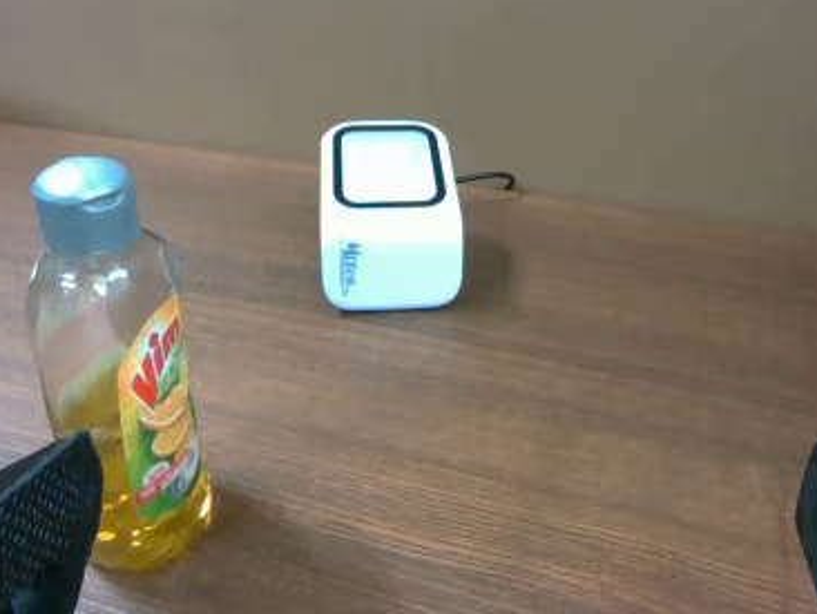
### I'd like the distance from the camera to the bottle near <103, 293>. Report lengths in mm. Digits only.
243

### Operator question: is the bottle near <103, 293> on the right of the gripper?
Nope.

